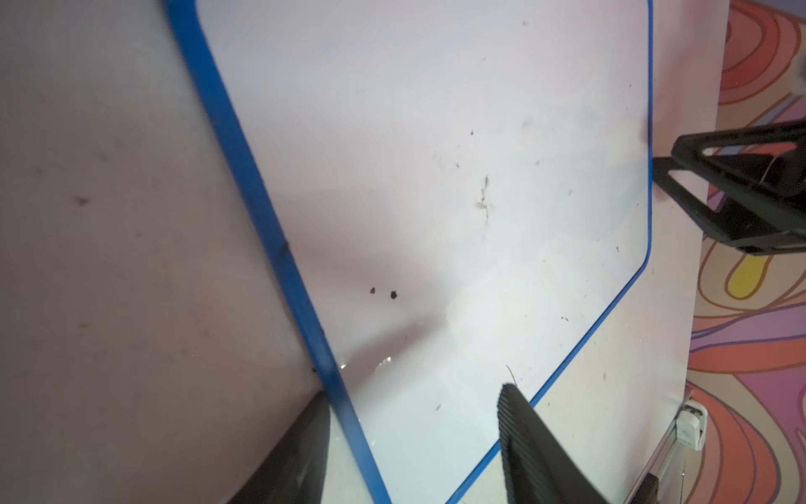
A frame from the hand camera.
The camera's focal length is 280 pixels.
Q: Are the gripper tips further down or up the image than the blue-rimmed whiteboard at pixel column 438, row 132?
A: down
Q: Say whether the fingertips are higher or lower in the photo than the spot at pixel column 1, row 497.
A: higher
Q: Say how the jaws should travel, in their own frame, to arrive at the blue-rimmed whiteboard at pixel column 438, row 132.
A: 13 millimetres to the right, 76 millimetres up and 53 millimetres forward
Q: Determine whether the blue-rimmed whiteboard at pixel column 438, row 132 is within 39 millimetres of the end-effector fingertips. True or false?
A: false
